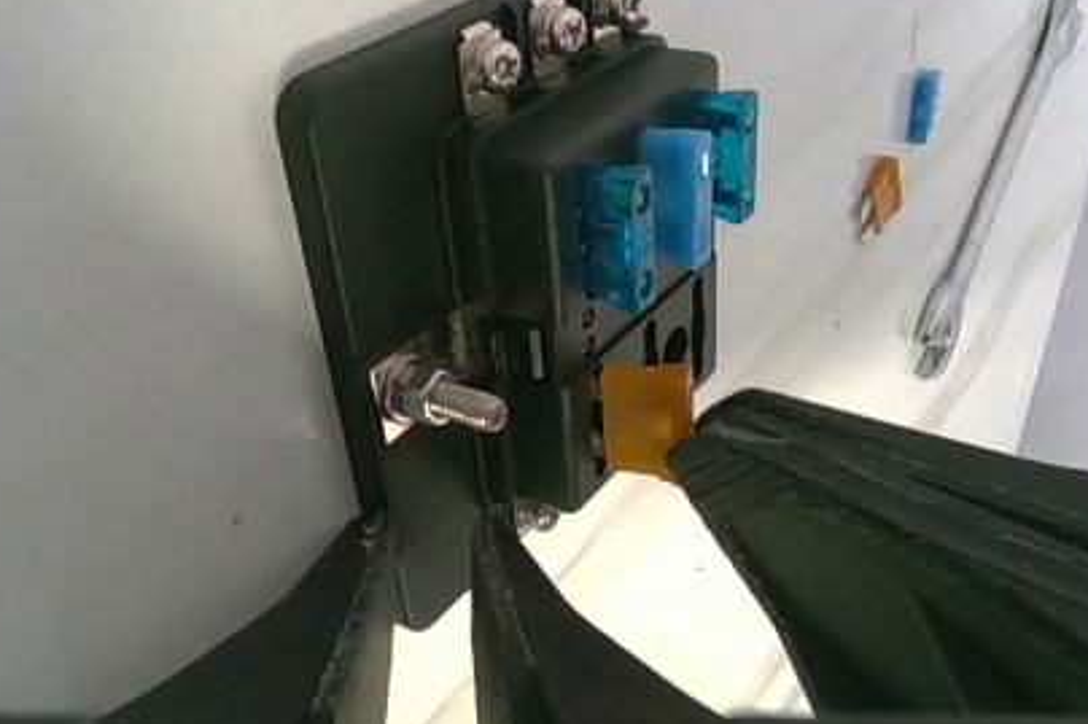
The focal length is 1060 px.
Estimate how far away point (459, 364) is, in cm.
13.7
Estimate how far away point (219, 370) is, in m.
0.115
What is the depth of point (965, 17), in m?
0.307
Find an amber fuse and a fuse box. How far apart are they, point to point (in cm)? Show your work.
Amber fuse: pixel (644, 415), depth ≈ 14.2 cm
Fuse box: pixel (580, 275), depth ≈ 12.9 cm
Gap in the image plane ≈ 2.0 cm
Depth gap = 14.2 - 12.9 = 1.3 cm
Total distance = √(gap in the image plane² + depth gap²) = √(2.0² + 1.3²) = 2.4 cm
